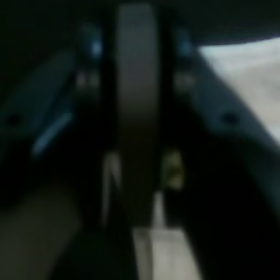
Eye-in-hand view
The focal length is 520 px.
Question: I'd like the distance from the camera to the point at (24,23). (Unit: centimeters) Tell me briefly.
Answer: The point at (24,23) sits 28 centimeters from the camera.

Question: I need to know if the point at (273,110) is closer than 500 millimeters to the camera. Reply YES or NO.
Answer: YES

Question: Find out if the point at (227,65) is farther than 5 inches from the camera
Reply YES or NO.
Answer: YES

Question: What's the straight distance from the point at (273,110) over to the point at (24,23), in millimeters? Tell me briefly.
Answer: The distance of the point at (273,110) from the point at (24,23) is about 144 millimeters.

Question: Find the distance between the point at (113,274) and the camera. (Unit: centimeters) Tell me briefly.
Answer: From the lens, the point at (113,274) is about 25 centimeters away.

